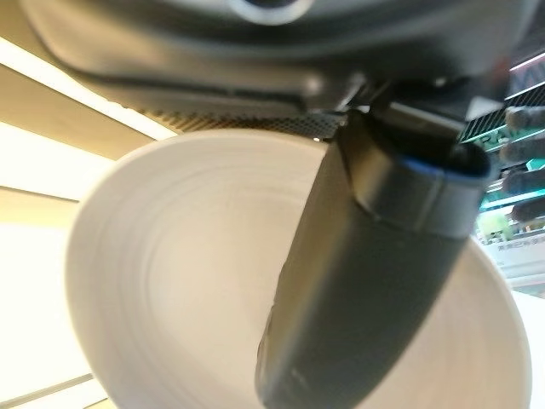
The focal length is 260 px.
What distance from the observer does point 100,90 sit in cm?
6.5

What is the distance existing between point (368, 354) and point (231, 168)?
8.0cm

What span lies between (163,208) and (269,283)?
6.2 centimetres

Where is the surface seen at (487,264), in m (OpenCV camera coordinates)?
(0.059, 0.014, 0.077)

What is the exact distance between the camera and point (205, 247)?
0.14 m

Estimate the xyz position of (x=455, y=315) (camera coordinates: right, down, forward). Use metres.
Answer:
(0.059, 0.034, 0.090)

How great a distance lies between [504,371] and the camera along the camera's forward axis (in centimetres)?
8.9

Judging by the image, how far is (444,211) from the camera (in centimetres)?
5.0

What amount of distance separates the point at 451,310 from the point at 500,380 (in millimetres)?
31

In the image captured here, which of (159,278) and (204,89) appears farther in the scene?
(159,278)

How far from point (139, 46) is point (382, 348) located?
8.6 cm

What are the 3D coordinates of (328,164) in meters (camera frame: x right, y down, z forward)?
(0.010, -0.012, 0.060)

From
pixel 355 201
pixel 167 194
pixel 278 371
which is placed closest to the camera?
pixel 355 201

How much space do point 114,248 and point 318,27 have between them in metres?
0.13

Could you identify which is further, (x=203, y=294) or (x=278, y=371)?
(x=203, y=294)

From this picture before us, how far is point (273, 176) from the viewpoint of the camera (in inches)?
4.06

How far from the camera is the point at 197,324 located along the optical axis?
0.15 meters

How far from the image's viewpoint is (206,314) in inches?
5.81

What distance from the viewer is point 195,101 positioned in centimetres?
6.2

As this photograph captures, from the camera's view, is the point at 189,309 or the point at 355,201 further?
the point at 189,309

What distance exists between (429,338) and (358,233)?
3.02 inches

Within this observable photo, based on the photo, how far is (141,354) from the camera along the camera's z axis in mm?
151

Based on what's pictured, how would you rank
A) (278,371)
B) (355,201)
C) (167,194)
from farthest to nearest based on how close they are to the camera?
1. (167,194)
2. (278,371)
3. (355,201)
